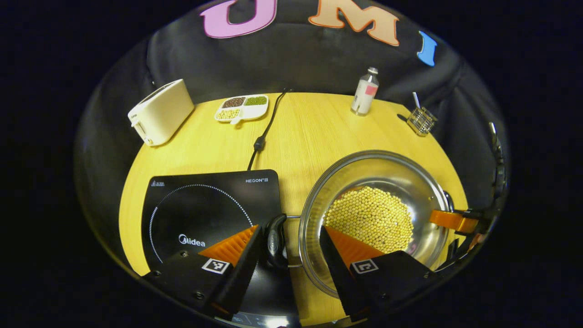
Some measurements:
Prompt: Say the depth of the point at (171, 181).
A: 20.2 centimetres
B: 4.5 centimetres
C: 9.5 centimetres
D: 42.7 centimetres
Response: A

Prompt: Say the depth of the point at (220, 109).
A: 40.1 centimetres
B: 57.5 centimetres
Response: A

Prompt: Say the depth of the point at (193, 146).
A: 58.0 centimetres
B: 105.2 centimetres
C: 32.0 centimetres
D: 190.7 centimetres
Response: C

Prompt: Say the depth of the point at (295, 79).
A: 82.9 centimetres
B: 281.4 centimetres
C: 152.8 centimetres
D: 45.0 centimetres
Response: D

Prompt: Say the depth of the point at (210, 140).
A: 231.1 centimetres
B: 33.6 centimetres
C: 121.5 centimetres
D: 63.9 centimetres
Response: B

